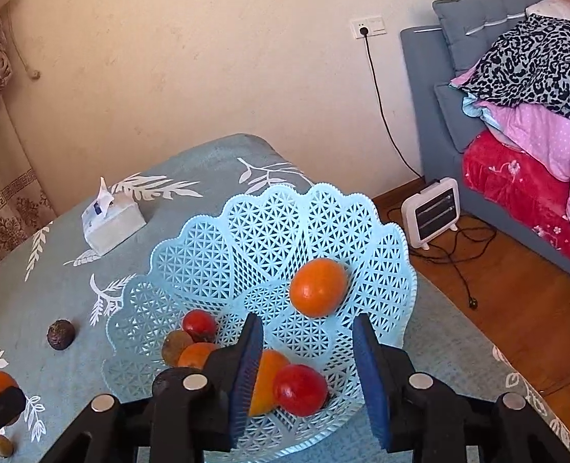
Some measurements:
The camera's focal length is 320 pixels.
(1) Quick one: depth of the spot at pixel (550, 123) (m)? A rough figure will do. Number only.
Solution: 0.73
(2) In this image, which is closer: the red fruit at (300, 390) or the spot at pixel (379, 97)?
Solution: red fruit at (300, 390)
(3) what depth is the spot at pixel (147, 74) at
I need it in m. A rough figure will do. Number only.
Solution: 1.00
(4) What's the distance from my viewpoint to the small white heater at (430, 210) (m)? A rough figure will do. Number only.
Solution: 1.21
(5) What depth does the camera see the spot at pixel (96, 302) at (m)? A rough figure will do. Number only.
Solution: 0.32
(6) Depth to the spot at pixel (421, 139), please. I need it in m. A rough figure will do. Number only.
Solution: 1.45
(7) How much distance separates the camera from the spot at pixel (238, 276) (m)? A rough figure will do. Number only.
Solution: 0.27
